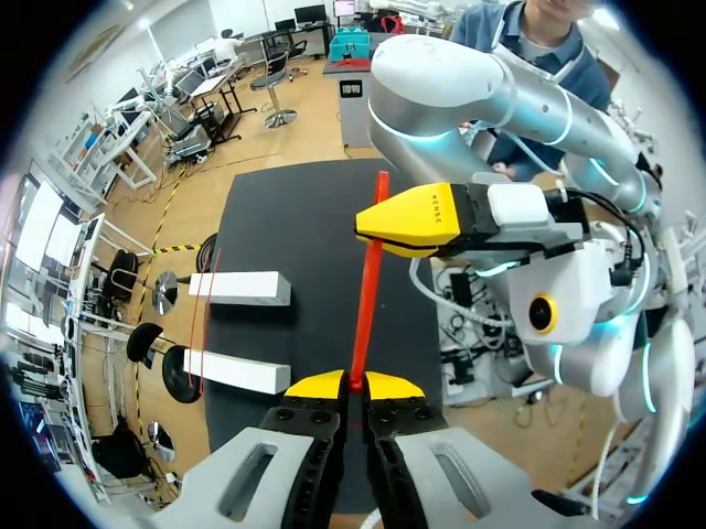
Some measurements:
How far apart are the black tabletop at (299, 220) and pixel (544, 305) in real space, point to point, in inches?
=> Approximately 27.2 in.
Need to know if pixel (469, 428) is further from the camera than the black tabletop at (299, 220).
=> Yes
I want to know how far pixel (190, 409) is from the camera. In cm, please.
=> I'd say 112.8 cm.
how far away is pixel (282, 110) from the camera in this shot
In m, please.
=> 2.101 m from the camera.
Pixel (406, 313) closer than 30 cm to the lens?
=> No
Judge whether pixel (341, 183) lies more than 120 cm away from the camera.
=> No
